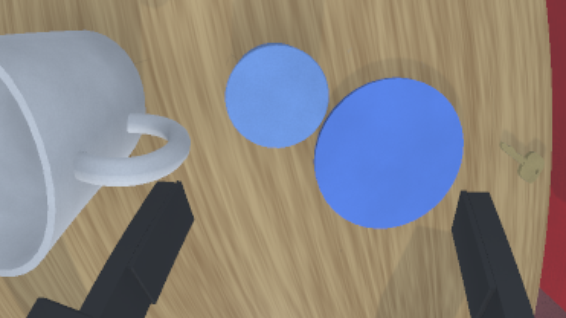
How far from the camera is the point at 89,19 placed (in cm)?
17.7

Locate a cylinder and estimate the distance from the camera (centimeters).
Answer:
[276, 95], 16.4 centimeters

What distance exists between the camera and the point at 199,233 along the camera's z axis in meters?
0.226

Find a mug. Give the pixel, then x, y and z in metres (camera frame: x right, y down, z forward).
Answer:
(0,149), at (-0.156, -0.001, 0.157)

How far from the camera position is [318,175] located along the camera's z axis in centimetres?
21.4

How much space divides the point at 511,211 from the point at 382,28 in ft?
0.590

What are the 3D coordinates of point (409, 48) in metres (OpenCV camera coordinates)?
(0.073, -0.065, 0.195)

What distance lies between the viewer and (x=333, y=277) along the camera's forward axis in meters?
0.246

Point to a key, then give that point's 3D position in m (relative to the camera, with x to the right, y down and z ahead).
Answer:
[527,164], at (0.180, 0.007, 0.226)

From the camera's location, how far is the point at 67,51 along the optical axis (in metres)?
0.128

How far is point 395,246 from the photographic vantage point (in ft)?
0.794

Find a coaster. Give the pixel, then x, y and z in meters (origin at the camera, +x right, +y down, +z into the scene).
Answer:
(388,153), at (0.064, -0.003, 0.213)

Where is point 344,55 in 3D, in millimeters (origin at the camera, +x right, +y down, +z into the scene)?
(33, -58, 195)

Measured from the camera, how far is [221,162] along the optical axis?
0.693 ft

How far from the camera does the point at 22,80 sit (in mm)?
91
